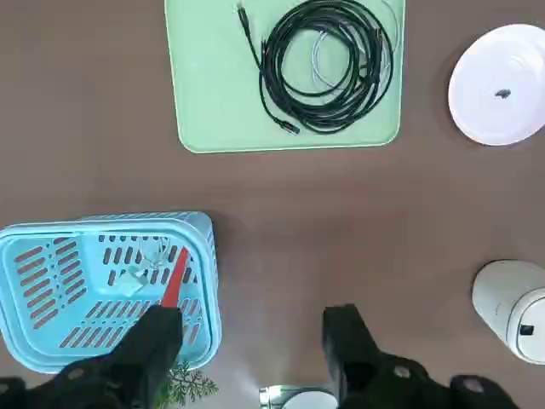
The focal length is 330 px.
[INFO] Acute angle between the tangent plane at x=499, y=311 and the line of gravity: 7°
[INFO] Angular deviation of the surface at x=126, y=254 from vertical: 89°
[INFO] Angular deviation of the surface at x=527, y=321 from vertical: 89°
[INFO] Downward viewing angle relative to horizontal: 76°
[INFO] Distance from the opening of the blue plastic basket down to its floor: 17.5 centimeters
